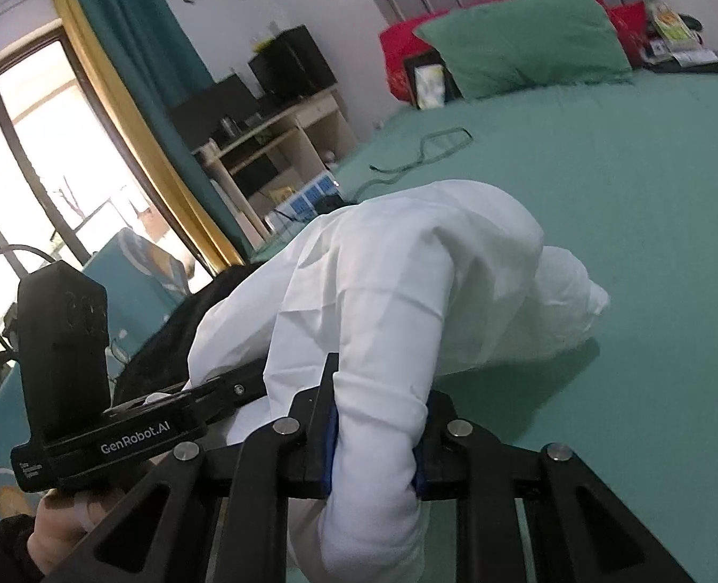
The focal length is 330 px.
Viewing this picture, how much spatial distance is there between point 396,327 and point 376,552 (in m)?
0.063

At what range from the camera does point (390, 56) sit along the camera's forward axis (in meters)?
1.117

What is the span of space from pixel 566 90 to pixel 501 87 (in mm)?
241

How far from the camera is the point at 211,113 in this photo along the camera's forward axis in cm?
147.9

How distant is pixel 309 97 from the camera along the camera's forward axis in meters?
1.545

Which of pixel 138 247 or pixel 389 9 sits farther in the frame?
pixel 389 9

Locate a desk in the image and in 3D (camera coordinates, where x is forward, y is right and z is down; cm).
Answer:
[266,141], at (160.6, -51.4, -81.0)

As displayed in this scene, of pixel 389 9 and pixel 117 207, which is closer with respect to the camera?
pixel 389 9

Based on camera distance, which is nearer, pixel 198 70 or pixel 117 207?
pixel 198 70

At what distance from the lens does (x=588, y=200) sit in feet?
1.080

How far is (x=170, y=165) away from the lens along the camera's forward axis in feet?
4.193

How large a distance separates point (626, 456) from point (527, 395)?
9.5 centimetres

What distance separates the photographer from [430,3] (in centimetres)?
113.7

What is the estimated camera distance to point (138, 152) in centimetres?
119.9

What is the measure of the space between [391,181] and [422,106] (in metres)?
0.685

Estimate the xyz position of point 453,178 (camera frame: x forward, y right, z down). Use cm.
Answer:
(55.0, 16.9, -20.5)

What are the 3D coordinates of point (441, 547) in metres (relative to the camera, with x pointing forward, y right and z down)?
(0.164, 0.053, 0.171)

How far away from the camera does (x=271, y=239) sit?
0.716 metres
